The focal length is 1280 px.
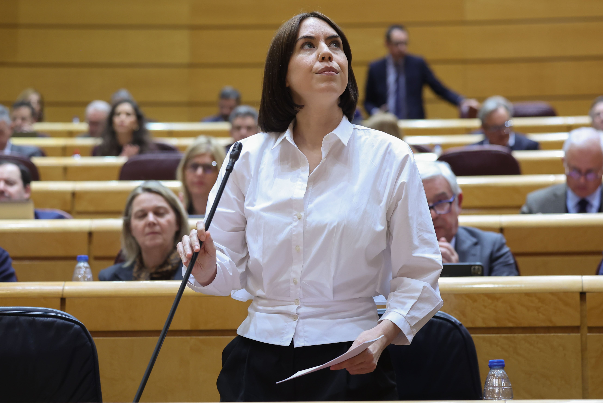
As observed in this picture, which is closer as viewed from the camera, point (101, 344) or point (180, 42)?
point (101, 344)

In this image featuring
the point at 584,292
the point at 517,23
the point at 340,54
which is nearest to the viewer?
the point at 340,54

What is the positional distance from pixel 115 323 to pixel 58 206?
3529 mm

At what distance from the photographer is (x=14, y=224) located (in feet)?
17.0

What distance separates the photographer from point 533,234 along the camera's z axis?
5172mm

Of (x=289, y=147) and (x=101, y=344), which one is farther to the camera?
(x=101, y=344)

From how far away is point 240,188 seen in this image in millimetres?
2539

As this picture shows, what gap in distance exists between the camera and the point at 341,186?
2.38m

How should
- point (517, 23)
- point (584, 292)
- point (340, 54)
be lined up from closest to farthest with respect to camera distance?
point (340, 54) < point (584, 292) < point (517, 23)

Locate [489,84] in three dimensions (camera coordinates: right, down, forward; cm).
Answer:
(207, -129, 1411)

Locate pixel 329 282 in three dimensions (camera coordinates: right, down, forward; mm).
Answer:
(50, 142, 2271)

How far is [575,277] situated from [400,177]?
1.16 meters

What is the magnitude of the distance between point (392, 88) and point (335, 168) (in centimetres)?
982

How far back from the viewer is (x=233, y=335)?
3.43 m

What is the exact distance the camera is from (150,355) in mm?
3363

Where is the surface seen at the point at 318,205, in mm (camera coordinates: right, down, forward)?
(32, 8, 2350)

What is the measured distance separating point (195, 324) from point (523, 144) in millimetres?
6169

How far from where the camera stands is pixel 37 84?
1435cm

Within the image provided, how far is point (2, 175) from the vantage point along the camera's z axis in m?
6.19

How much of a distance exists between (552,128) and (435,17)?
10.5ft

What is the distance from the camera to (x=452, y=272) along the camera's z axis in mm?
3816

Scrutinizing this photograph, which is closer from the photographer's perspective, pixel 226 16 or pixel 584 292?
pixel 584 292

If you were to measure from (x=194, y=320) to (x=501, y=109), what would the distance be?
234 inches
